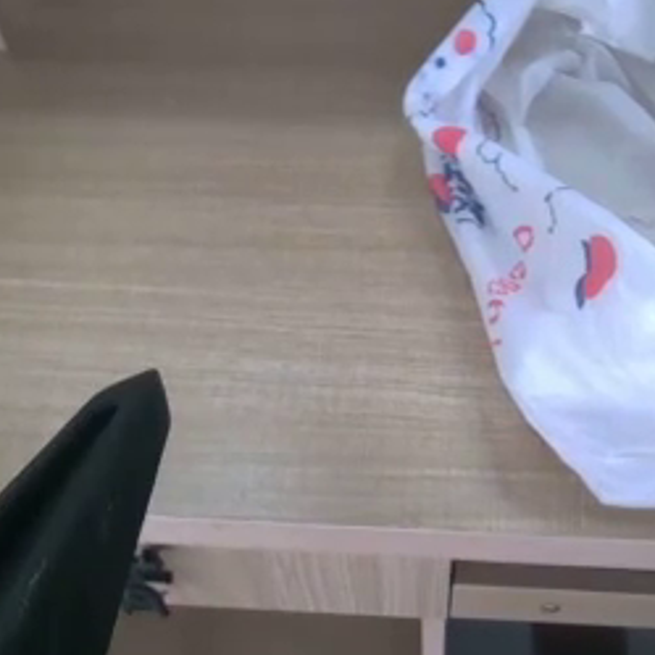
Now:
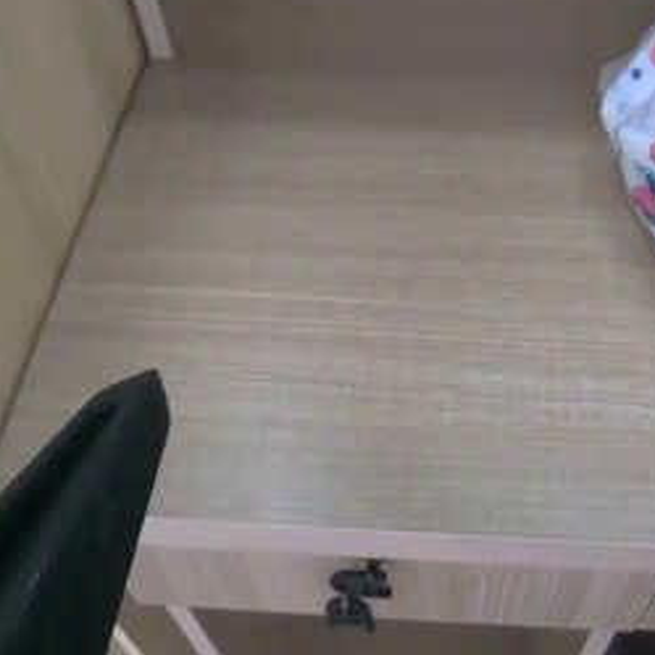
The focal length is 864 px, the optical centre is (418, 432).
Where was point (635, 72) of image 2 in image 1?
[439, 61]
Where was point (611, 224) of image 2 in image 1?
[414, 213]
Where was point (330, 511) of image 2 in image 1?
hidden
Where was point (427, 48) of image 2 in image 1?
[261, 40]
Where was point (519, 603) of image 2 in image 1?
[323, 590]
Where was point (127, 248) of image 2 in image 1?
out of view
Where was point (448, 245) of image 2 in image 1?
[248, 235]
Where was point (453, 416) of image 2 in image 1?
[224, 402]
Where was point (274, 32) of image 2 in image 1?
[111, 26]
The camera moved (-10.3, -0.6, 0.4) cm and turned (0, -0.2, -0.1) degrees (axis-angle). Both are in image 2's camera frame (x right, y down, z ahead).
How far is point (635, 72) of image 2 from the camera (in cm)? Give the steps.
Same point in image 1: (439, 61)
Lens distortion: small
Without the rotation = (439, 61) rotated by (0, 0.2, 0.1) degrees = (443, 61)
Disparity in x = 443 − 635 = -192 px
Pixels from centre = 443 − 418 = 25 px
Depth = (focal length × move right − pixels from centre × move ahead) / disparity = (864 × (-10.3) − 25 × 0.4) / (-192) = (-8899.2 − 10) / (-192) = -8909.2 / (-192) = 46.4 cm
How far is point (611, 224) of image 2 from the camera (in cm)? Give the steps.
Same point in image 1: (414, 213)
Lens distortion: small
Without the rotation = (414, 213) rotated by (0, 0.2, 0.1) degrees = (417, 213)
Disparity in x = 417 − 611 = -194 px
Pixels from centre = 417 − 418 = -1 px
Depth = (focal length × move right − pixels from centre × move ahead) / disparity = (864 × (-10.3) − (-1) × 0.4) / (-194) = (-8899.2 − (-0.4)) / (-194) = -8898.8 / (-194) = 45.9 cm
